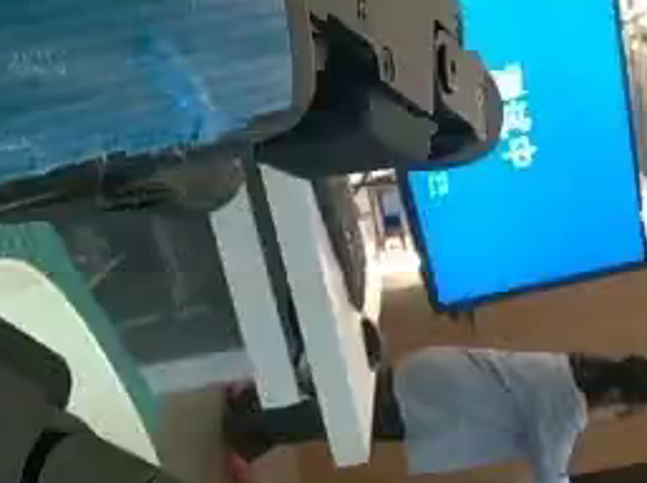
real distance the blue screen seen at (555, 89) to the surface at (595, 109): 3 in
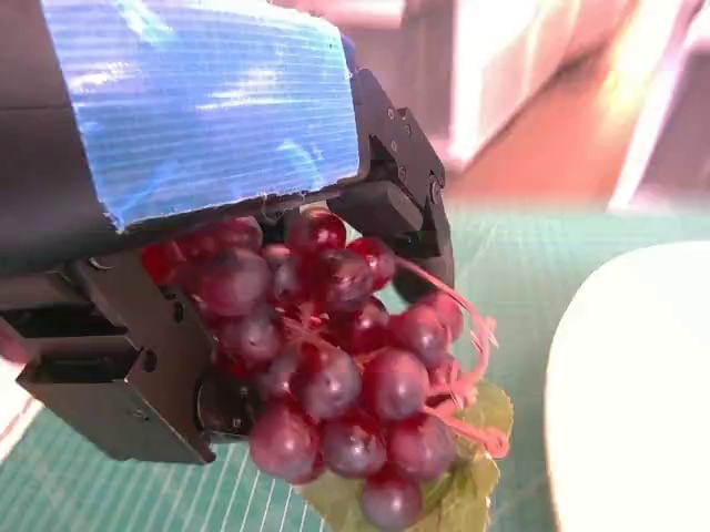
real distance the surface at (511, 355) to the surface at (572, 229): 5 in
